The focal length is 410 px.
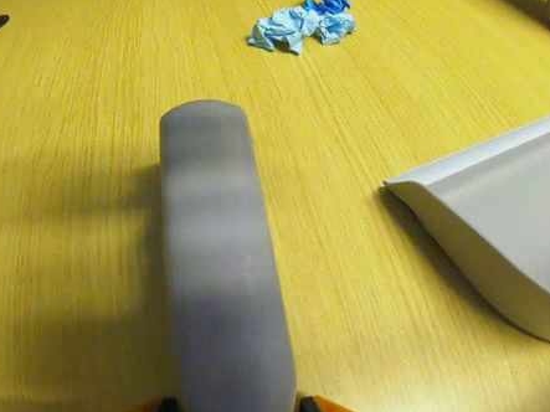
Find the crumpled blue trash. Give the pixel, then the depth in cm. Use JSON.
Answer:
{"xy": [306, 20], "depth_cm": 26.5}

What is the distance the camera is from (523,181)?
0.676 feet

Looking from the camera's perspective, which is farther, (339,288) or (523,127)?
(523,127)

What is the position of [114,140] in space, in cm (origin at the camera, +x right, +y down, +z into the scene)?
(-8.9, -4.3, 20.8)

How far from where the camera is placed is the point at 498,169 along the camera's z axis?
0.210 metres

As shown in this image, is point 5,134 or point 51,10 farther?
point 51,10

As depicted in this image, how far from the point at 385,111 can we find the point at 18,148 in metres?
0.226

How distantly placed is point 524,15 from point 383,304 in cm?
46.5

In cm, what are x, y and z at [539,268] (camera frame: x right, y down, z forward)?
(13.9, 3.4, 17.2)

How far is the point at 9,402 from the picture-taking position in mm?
121

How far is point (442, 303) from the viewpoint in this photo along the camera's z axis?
0.538ft

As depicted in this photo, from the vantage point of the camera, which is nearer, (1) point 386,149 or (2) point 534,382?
(2) point 534,382

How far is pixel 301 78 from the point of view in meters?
0.246

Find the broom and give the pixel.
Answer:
[226,300]

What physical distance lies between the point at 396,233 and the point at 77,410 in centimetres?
16.8

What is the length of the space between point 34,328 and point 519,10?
0.591 m

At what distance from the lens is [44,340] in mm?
140

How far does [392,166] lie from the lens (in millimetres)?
208

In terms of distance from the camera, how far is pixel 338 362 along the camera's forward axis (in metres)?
0.147
